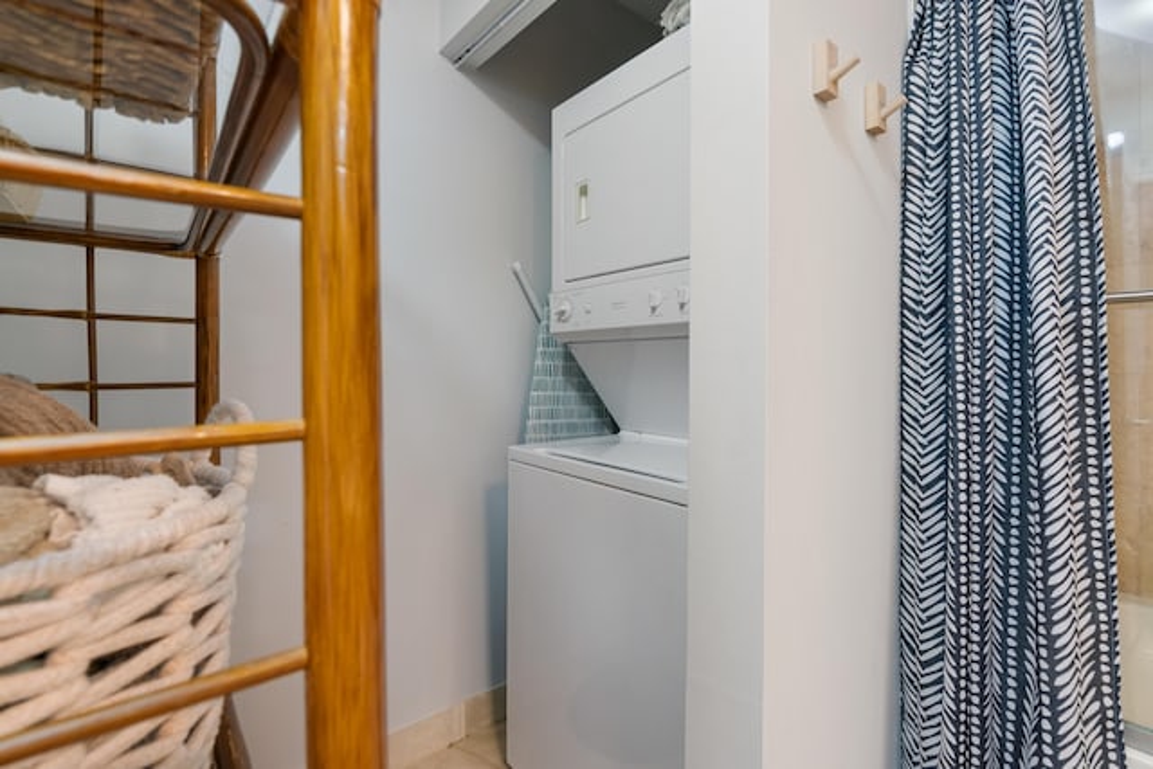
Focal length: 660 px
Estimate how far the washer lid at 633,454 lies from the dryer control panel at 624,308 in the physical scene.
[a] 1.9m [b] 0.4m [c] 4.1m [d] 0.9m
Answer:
b
